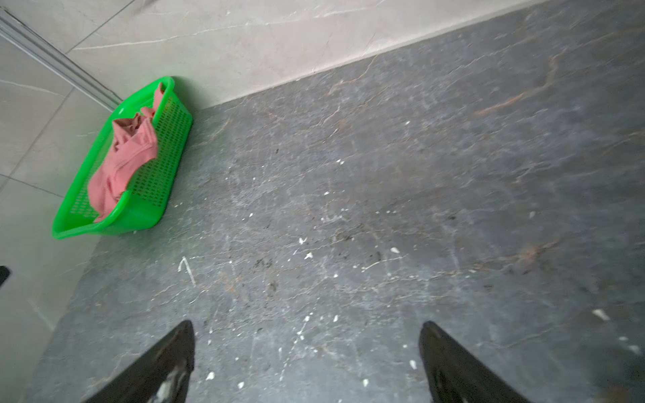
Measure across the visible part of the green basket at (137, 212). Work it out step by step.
True size ≈ 33.2 cm
Opposite edges: (99, 234), (173, 91)
Size in the image = √((173 − 99)² + (234 − 91)²) = 161 px
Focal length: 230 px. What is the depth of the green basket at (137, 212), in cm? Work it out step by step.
Depth = focal length × true size / size in the image = 230 × 33.2 / 161 = 47.4 cm
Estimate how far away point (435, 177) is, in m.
0.280
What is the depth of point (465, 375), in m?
0.066
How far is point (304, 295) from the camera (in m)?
0.289
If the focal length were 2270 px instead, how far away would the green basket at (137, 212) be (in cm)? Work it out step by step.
Depth = focal length × true size / size in the image = 2270 × 33.2 / 161 = 468.1 cm
